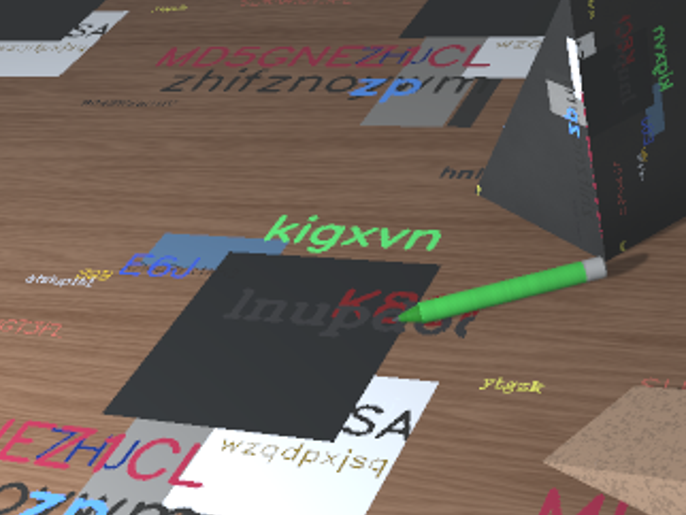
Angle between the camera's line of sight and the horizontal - 32 deg
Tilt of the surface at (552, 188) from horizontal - 90 deg
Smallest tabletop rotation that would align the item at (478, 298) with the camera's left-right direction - 9 deg
